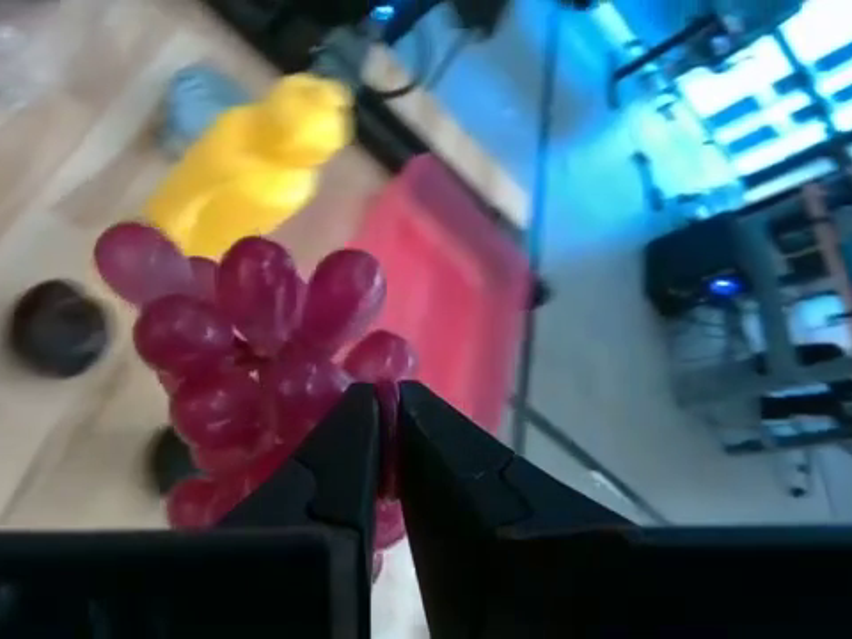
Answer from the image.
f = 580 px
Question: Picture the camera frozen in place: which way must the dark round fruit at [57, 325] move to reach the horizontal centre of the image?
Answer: right

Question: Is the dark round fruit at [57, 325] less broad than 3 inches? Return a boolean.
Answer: true

